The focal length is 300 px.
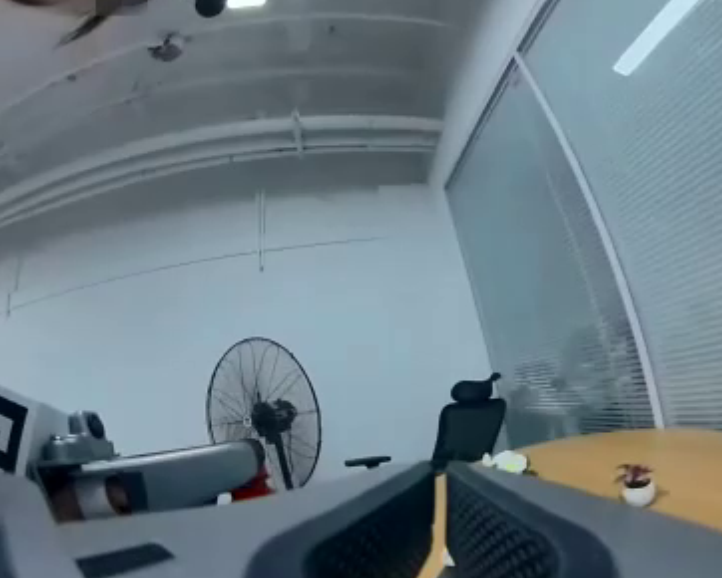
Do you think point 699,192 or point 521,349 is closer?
point 699,192

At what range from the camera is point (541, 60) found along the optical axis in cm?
95.2

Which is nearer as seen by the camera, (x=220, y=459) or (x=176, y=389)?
(x=220, y=459)

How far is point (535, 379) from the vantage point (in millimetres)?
1260

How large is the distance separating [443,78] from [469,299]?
1.627 m

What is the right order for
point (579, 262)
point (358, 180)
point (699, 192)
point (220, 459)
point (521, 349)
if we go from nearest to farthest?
1. point (220, 459)
2. point (699, 192)
3. point (579, 262)
4. point (521, 349)
5. point (358, 180)

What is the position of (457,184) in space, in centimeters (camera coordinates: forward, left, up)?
(191.5, -62.8, 72.6)

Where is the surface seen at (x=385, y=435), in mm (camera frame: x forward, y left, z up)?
(1737, -122, -903)

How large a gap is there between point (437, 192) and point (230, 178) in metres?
1.702

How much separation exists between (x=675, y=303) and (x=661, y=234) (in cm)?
21.1

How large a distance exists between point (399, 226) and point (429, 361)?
1041mm

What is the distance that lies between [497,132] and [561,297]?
3.087ft

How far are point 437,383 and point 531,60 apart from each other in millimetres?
1848

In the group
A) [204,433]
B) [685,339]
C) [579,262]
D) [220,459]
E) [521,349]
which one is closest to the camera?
[220,459]

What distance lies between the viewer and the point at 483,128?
1.497m

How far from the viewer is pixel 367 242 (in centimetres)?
221.3

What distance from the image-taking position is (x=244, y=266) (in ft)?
7.153

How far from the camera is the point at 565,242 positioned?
98.8 cm

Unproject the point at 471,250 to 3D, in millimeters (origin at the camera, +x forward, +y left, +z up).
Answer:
(1817, -696, 259)

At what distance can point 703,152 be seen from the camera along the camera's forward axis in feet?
1.324

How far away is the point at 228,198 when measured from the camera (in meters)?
2.399

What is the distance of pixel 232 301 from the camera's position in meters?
2.087

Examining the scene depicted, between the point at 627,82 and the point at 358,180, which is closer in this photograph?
the point at 627,82
